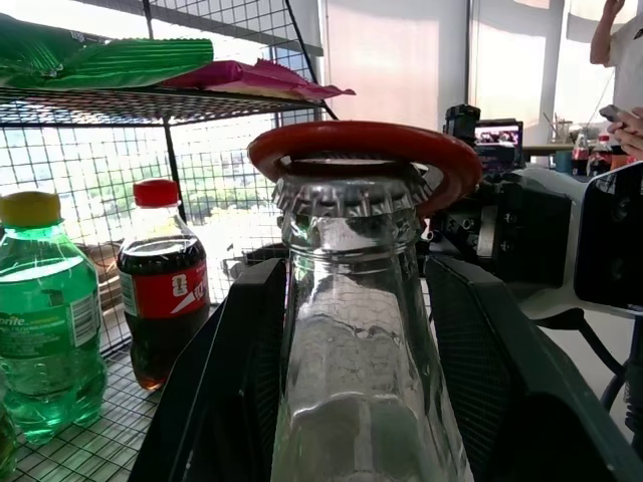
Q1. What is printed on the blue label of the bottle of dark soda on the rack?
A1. The label is red, not blue; a large 0 is visible on it.

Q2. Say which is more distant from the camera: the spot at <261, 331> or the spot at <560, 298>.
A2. The spot at <560, 298>

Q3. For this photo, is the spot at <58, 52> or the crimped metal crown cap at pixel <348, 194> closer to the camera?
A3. The crimped metal crown cap at pixel <348, 194>

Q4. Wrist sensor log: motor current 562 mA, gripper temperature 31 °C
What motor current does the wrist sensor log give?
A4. 562 mA

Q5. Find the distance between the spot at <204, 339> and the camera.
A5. Roughly 0.070 m

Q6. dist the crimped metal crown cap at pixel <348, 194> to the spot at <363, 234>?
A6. Roughly 0.010 m

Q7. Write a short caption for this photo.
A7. A robot gripper holds a clear glass bottle beside a wire rack of soft drinks.

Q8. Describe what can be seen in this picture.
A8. Black gripper fingers surround a clear glass bottle with a red ring at its top, next to a wire rack holding green and dark soda bottles and snack packets, with camera equipment and a person in the background.

